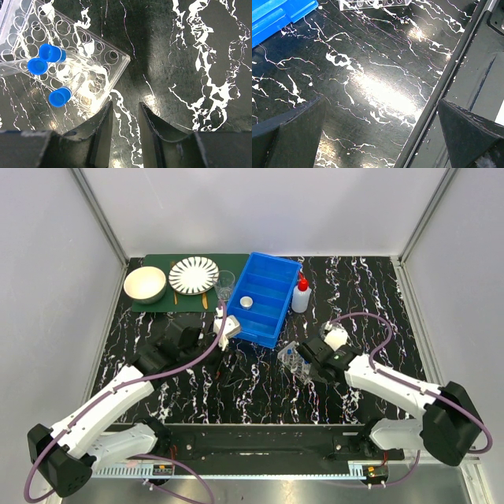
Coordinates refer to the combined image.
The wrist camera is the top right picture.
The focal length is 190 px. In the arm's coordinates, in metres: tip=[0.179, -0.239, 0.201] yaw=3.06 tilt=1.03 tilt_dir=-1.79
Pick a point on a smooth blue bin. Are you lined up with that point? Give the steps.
Smooth blue bin: at (267, 3)
Where the gripper would land if lowered vertically: (360, 104)
Offset right in the image: about -0.129 m
Offset up in the image: about 0.124 m
Image right, in the arm's axes = (cos(yaw), sin(yaw)) = (cos(3.06), sin(3.06)) = (-0.997, 0.082)
Image up, in the arm's axes = (-sin(yaw), cos(yaw)) = (-0.082, -0.997)
Move = offset right * image right + offset up * image up = -0.129 * (-0.997, 0.082) + 0.124 * (-0.082, -0.997) = (0.118, -0.134) m
Target = tip + move = (0.179, -0.239) + (0.118, -0.134) = (0.297, -0.373) m
Length of the move = sqrt(0.118^2 + (-0.134)^2) = 0.179 m
Lined up (within 0.02 m)? 0.179 >= 0.02, so no
